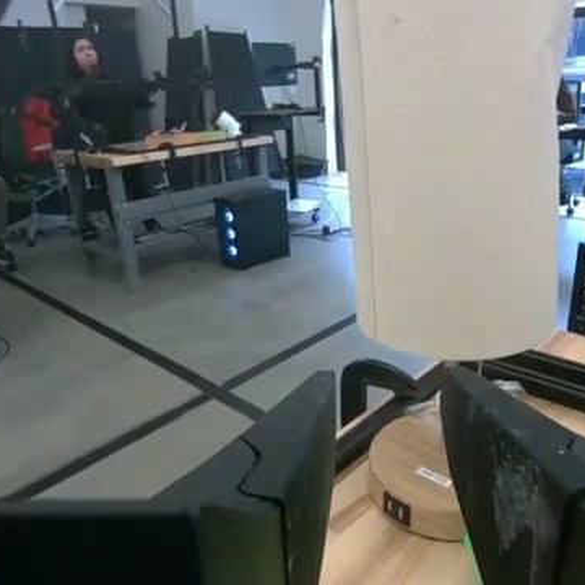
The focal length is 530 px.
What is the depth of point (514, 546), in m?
0.07
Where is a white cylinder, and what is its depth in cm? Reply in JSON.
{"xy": [449, 64], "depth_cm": 30.1}
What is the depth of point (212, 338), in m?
2.72
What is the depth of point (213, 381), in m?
2.32
